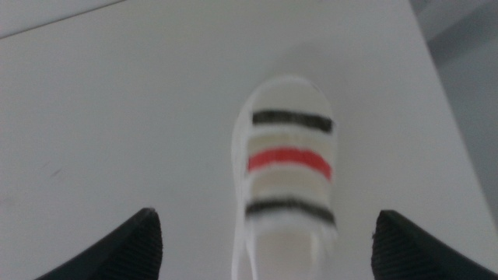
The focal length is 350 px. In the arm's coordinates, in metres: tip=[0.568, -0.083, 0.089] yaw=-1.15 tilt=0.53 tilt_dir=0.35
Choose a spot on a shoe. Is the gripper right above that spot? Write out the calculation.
Shoe: pixel (288, 175)
Going straight down, the gripper lands at: (257, 228)
Gap right in the picture ~ 0.014 m
Gap up in the picture ~ 0.024 m
Picture right, in the arm's axes = (cos(yaw), sin(yaw)) = (cos(-1.15), sin(-1.15)) = (0.408, -0.913)
Picture up, in the arm's axes = (-sin(yaw), cos(yaw)) = (0.913, 0.408)
Move = gap right * picture right + gap up * picture up = 0.014 * (0.408, -0.913) + 0.024 * (0.913, 0.408) = (0.028, -0.003) m
Goal = tip + move = (0.568, -0.083) + (0.028, -0.003) = (0.596, -0.086) m
Length of the move = sqrt(0.028**2 + (-0.003)**2) = 0.028 m
Lined up (within 0.02 m)? 0.028 >= 0.02, so no
